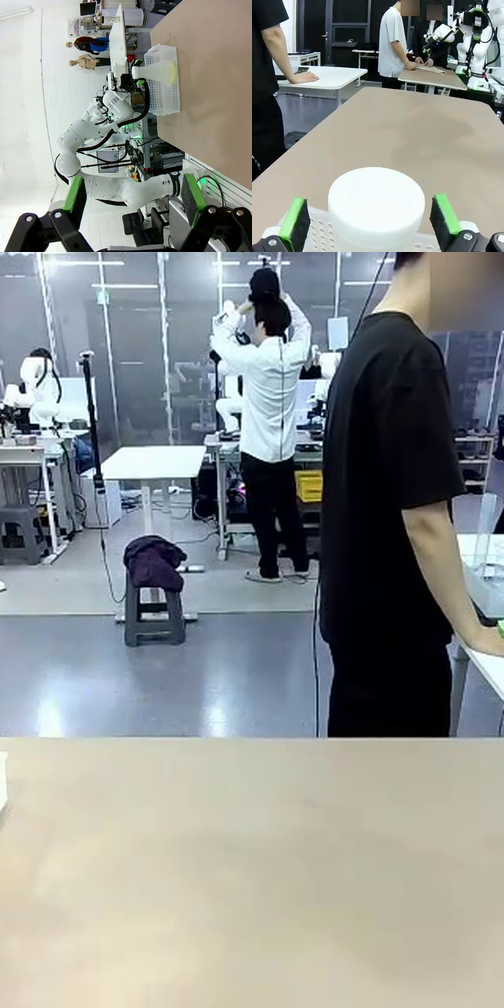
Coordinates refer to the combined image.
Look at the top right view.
Q1. Tell me how far into the scene the surface at (262, 208) sits, measured from the camera.
[a] 0.31m [b] 0.16m [c] 0.58m [d] 0.09m
A1. a

Q2. For this image, is the surface at (254, 153) less than 0.4m away from the camera?
[a] Yes [b] No
A2. b

Q3. Which is nearer to the camera, would you say: the surface at (319, 18) or the white cap seen at (375, 203)?
[a] the white cap seen at (375, 203) [b] the surface at (319, 18)
A3. a

Q4. What's the distance from my viewpoint to the surface at (331, 31)?
[a] 30.37m [b] 16.77m [c] 5.12m [d] 9.26m
A4. c

Q5. What's the depth of the surface at (434, 74) in this frame?
[a] 1.02m [b] 2.23m
A5. b

Q6. How much is the distance from the surface at (262, 208) to the white cap seen at (375, 203)?
[a] 0.17m [b] 0.28m
A6. b

